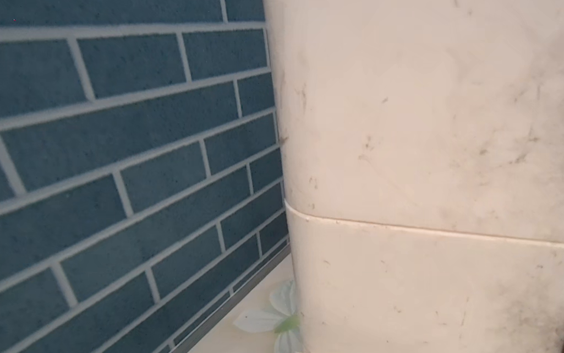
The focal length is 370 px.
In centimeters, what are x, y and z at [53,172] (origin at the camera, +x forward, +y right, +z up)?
(29.5, -14.7, -0.2)

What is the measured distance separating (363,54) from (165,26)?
274mm

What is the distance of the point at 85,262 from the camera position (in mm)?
315

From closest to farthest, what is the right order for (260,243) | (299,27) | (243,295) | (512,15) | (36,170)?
(512,15)
(299,27)
(36,170)
(243,295)
(260,243)

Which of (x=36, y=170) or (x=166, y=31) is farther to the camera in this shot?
(x=166, y=31)

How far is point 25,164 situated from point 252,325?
0.189 metres

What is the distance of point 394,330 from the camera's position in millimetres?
150

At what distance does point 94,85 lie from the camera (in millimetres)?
314

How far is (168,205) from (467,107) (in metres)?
0.307

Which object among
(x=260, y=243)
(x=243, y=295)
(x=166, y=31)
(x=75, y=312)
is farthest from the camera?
(x=260, y=243)

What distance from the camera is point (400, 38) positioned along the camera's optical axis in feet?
0.382

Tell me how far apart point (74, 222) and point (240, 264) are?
0.194 metres

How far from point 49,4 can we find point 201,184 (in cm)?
16.6

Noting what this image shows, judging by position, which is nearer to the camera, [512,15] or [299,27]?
[512,15]

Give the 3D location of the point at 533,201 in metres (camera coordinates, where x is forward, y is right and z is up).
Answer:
(0.112, 0.086, -0.007)

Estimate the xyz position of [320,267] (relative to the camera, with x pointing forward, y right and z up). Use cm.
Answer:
(15.5, 1.7, -3.7)

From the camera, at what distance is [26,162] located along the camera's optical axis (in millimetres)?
282

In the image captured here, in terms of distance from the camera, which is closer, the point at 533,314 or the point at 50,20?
the point at 533,314

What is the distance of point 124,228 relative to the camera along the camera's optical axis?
1.114ft

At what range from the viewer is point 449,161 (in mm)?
120

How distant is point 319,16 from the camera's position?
0.407 ft

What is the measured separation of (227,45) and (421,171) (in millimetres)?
329

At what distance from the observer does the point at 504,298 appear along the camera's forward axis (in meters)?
0.125
